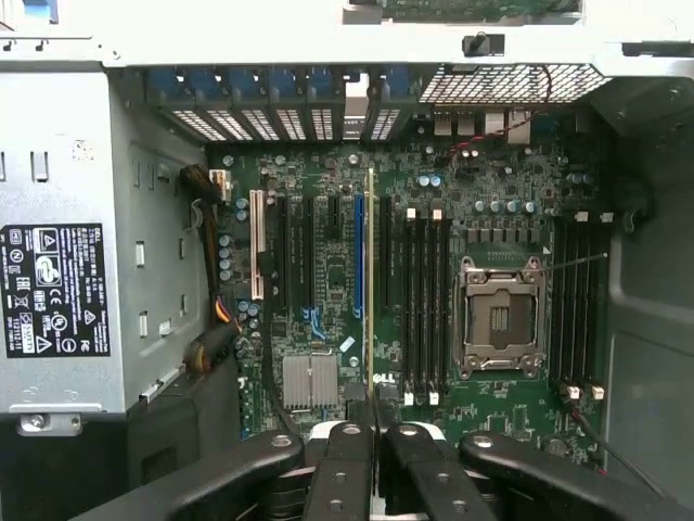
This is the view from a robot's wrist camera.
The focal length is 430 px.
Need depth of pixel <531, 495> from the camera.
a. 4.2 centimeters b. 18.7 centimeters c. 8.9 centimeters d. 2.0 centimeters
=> c. 8.9 centimeters
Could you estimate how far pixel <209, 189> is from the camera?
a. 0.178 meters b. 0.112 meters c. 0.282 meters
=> c. 0.282 meters
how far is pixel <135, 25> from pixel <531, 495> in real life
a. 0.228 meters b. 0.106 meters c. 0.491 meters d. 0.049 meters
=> a. 0.228 meters
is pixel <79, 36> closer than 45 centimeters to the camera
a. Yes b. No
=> a. Yes
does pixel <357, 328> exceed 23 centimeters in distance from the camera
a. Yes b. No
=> a. Yes
